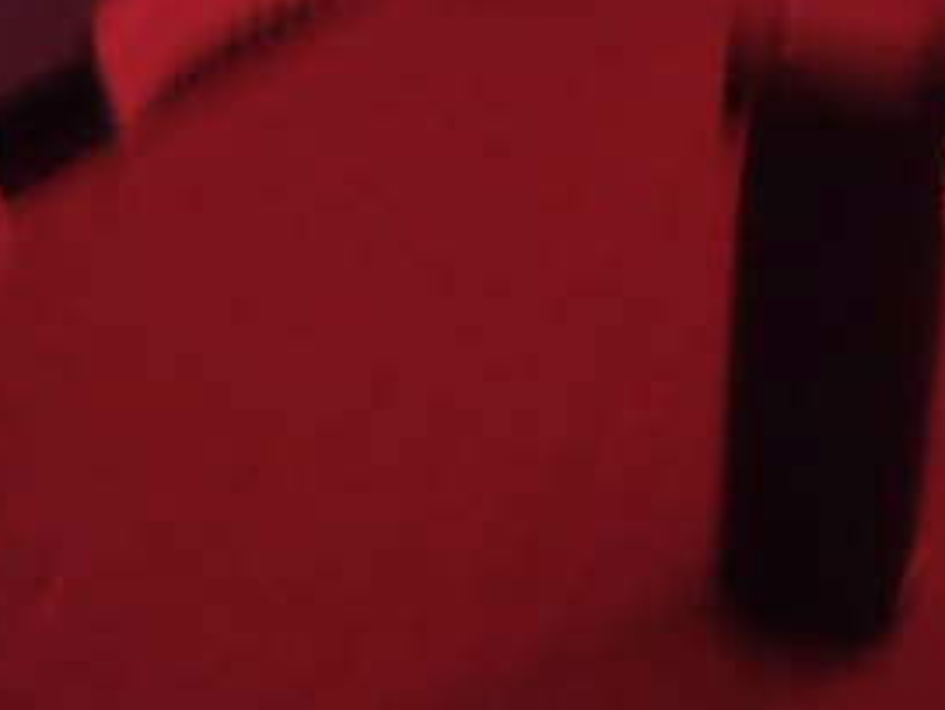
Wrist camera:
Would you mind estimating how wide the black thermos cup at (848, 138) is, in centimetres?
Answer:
6 centimetres.
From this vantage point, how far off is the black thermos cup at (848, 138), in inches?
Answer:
17 inches.
